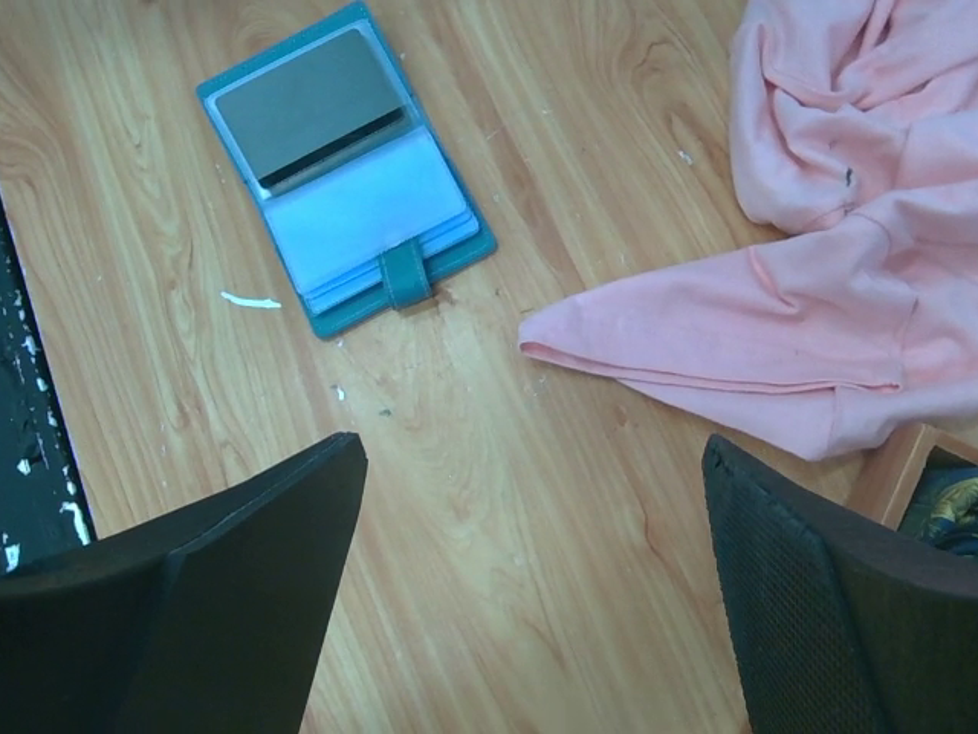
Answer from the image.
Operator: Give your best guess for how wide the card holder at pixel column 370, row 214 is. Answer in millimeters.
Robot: 99 millimetres.
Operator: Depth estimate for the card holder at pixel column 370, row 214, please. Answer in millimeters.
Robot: 335 millimetres.
